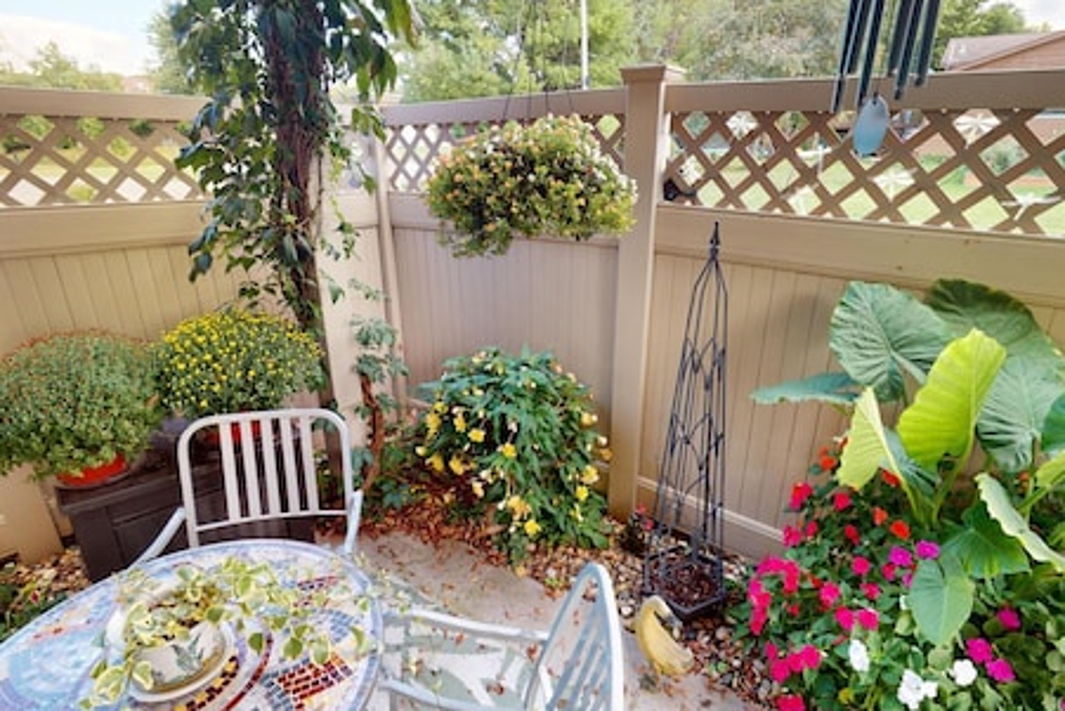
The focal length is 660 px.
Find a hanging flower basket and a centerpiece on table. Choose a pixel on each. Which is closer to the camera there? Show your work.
Hanging flower basket: pixel (527, 187), depth ≈ 179.3 cm
Centerpiece on table: pixel (204, 636), depth ≈ 119.0 cm
Comparison: 119.0 < 179.3
Closer: centerpiece on table
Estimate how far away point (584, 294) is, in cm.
231.4
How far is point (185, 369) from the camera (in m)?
1.963
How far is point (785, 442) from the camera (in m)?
2.074
